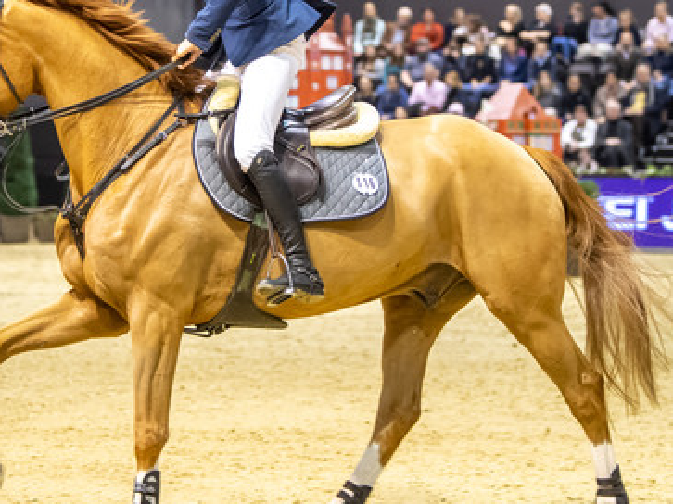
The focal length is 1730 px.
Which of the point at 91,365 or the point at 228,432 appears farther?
the point at 91,365

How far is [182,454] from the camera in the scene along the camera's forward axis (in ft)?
32.9

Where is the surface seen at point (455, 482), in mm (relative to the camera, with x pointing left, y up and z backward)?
(-625, -1219, -9234)

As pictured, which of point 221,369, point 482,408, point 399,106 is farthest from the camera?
point 399,106

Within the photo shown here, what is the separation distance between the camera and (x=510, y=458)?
32.6 ft

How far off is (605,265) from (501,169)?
73cm

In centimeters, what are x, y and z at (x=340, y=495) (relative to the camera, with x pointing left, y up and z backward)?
(-1, -109, -781)

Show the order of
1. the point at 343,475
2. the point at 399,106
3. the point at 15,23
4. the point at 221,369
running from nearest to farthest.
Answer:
the point at 15,23
the point at 343,475
the point at 221,369
the point at 399,106

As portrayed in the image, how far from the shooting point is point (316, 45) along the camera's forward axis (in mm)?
26250

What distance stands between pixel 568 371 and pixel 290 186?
1553 mm

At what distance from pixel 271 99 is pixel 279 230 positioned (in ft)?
1.88

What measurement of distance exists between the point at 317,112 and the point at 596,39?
844 inches

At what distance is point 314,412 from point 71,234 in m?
4.26

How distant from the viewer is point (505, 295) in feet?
25.7

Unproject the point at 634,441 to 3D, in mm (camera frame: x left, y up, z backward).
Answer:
(-1782, -1134, -10485)

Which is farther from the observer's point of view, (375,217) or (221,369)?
(221,369)

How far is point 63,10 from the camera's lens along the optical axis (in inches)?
309

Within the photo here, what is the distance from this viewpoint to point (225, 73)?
25.3 feet

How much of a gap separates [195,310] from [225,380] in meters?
5.83

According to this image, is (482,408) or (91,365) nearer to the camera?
(482,408)

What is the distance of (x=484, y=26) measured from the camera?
3109 centimetres

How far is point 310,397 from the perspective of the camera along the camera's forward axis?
1237cm

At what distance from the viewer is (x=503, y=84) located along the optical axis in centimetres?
2742
